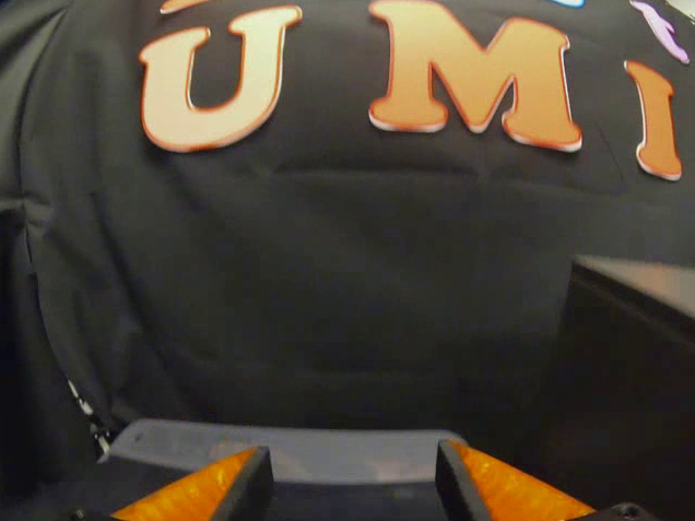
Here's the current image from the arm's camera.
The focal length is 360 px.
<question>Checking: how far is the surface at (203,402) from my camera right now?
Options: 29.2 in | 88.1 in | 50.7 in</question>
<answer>29.2 in</answer>
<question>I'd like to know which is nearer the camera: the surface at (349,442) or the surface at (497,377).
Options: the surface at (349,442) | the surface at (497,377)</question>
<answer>the surface at (349,442)</answer>
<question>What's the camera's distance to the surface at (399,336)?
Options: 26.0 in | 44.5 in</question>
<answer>26.0 in</answer>
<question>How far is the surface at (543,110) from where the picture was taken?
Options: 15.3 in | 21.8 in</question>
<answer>21.8 in</answer>
